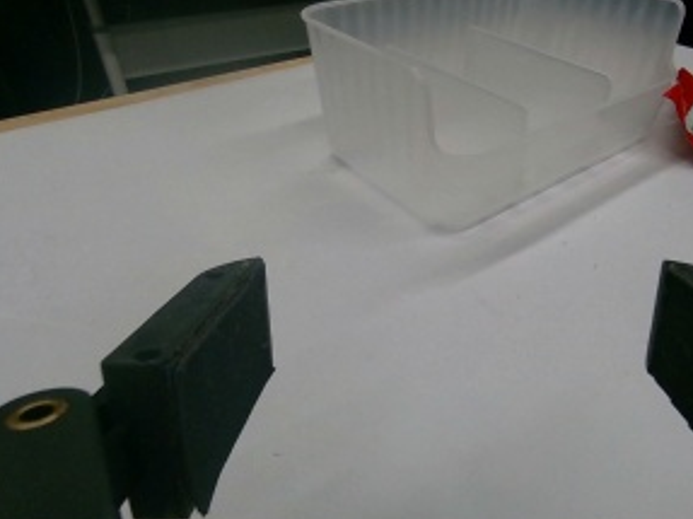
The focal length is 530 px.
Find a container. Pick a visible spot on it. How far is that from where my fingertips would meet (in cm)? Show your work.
Where the fingertips would meet: pixel (455, 295), depth ≈ 11.4 cm
Container: pixel (498, 73), depth ≈ 38.2 cm
Forward = object depth - fingertip depth = 38.2 - 11.4 = 26.8 cm
Right of the fingertips ≈ 5.4 cm
Down from the fingertips ≈ -14.5 cm
Distance = √(forward² + right² + down²) = √(26.8² + 5.4² + (-14.5)²) = 30.9 cm
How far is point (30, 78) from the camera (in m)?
1.449
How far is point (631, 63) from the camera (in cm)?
39.0
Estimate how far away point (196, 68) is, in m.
1.705
